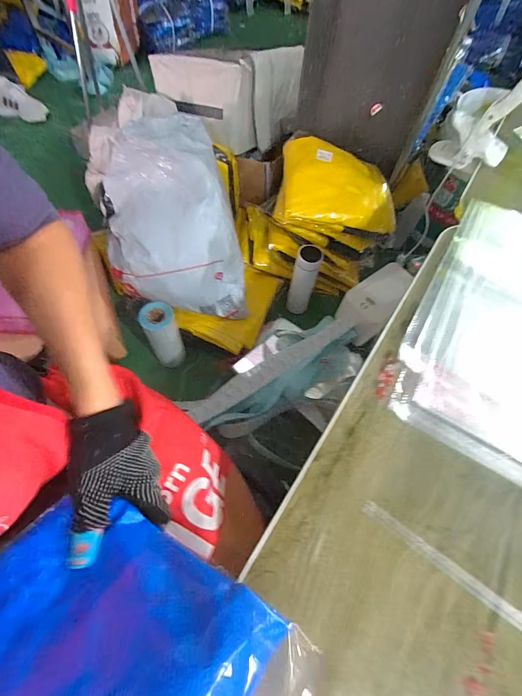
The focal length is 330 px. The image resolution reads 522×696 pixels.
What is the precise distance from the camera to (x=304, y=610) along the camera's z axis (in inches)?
11.82

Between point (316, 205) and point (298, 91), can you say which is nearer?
point (316, 205)

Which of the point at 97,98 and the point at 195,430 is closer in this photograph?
the point at 195,430

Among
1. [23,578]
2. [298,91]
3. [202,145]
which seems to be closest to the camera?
[23,578]

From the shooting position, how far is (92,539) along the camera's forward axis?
10.59 inches

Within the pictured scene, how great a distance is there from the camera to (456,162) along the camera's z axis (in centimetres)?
69.4

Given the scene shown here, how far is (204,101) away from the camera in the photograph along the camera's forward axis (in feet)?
2.741

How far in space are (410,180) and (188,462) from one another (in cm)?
102.8

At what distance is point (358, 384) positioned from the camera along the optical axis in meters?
0.405

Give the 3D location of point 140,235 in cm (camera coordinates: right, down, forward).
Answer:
(-28.1, -26.3, 76.1)

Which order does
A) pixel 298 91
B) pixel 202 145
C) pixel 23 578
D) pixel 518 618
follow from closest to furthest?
pixel 23 578
pixel 518 618
pixel 202 145
pixel 298 91

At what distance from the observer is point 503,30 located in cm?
189.2

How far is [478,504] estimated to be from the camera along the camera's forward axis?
355 millimetres

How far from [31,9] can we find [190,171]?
1299 mm

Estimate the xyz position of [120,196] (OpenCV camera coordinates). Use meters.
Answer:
(-0.344, -0.370, 0.798)

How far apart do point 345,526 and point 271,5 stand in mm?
2711

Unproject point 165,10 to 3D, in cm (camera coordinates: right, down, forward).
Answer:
(-42.6, -151.3, 146.3)

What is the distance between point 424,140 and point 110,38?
1378 mm

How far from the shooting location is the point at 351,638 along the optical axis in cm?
29.2

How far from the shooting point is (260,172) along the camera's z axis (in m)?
0.976

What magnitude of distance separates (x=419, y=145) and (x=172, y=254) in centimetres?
77.4

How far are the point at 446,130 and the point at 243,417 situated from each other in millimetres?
1083
